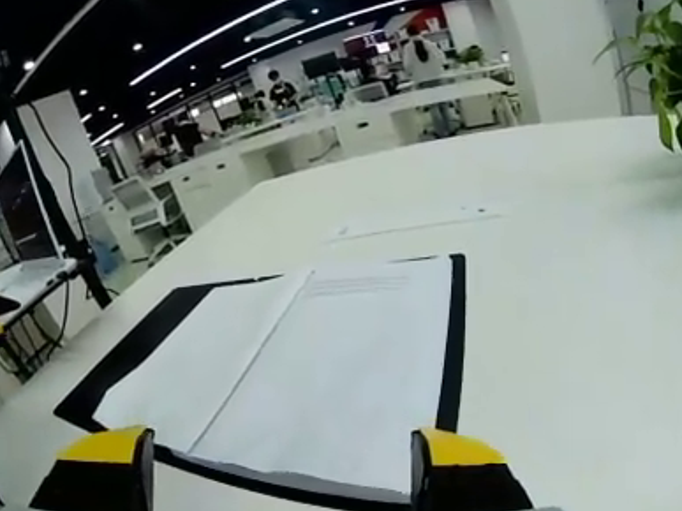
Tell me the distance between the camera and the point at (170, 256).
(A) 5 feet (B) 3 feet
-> B
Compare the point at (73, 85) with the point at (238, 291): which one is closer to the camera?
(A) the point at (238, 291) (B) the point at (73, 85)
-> A
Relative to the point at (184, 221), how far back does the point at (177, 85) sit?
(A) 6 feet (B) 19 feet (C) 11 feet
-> A
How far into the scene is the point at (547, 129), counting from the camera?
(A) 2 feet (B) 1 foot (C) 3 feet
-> C
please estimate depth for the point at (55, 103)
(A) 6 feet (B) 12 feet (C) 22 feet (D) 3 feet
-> B
